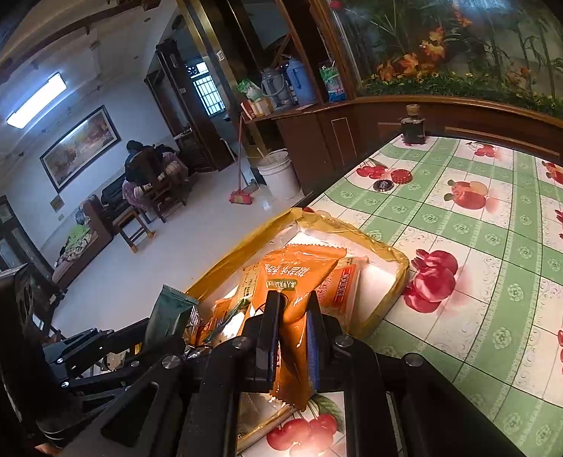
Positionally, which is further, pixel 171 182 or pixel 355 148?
pixel 171 182

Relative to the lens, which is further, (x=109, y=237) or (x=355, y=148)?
(x=109, y=237)

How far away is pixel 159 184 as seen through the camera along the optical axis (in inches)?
108.57

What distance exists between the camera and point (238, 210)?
2.27m

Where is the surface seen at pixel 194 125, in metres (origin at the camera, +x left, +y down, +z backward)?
(1.400, -1.659, -3.256)

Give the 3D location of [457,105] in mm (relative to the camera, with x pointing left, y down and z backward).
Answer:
(-826, -603, -744)

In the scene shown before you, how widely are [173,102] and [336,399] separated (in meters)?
5.03

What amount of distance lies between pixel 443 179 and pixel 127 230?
4.04 meters

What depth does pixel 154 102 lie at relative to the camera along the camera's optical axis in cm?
387.1

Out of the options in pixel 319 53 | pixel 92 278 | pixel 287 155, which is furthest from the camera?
pixel 92 278

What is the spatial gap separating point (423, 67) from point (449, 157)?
0.87 meters

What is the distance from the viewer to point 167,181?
9.473 ft

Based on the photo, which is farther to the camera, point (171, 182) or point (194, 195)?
point (194, 195)

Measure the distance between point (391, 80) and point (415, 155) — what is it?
0.93m

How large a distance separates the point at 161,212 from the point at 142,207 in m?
0.33

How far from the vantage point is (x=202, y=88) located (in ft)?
13.47

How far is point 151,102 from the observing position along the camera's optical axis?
150.74 inches

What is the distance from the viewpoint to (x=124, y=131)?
12.095ft

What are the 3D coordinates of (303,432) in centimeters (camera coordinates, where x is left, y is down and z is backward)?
(-1.7, 17.3, -13.9)

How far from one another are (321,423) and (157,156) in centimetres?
339.3

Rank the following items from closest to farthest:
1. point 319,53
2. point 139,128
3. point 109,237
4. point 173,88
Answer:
point 319,53 → point 173,88 → point 109,237 → point 139,128

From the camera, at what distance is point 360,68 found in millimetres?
1087

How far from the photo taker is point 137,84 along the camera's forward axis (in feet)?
11.41
